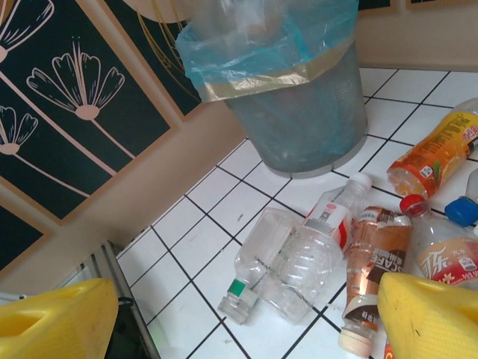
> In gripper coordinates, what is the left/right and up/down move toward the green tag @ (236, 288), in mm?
left 6 millimeters / down 228 millimeters
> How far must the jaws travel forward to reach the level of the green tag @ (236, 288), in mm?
about 220 millimeters
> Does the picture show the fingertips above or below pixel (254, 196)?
below
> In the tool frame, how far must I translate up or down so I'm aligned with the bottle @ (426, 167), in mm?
down 75 millimeters
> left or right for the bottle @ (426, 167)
right
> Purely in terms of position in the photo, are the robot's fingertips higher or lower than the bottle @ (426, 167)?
lower
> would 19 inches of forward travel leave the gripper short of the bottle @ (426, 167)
no
